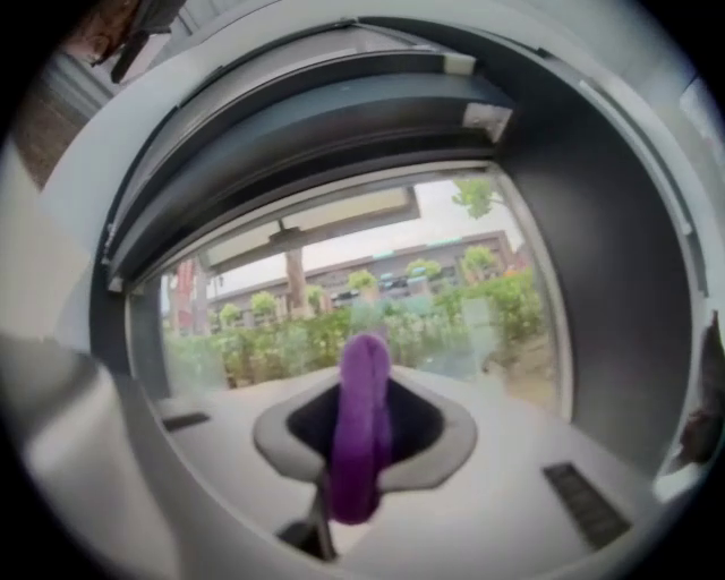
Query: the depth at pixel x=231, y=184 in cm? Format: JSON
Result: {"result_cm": 11.9}
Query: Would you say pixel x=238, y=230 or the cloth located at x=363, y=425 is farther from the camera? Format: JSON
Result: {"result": "pixel x=238, y=230"}
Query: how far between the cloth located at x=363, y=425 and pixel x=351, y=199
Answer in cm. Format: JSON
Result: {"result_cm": 19.2}
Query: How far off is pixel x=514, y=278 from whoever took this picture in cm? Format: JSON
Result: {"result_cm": 13.3}
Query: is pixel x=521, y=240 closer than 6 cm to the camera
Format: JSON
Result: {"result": false}
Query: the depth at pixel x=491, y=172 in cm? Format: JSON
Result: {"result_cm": 13.5}
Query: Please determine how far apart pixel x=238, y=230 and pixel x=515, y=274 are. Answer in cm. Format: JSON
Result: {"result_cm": 30.4}
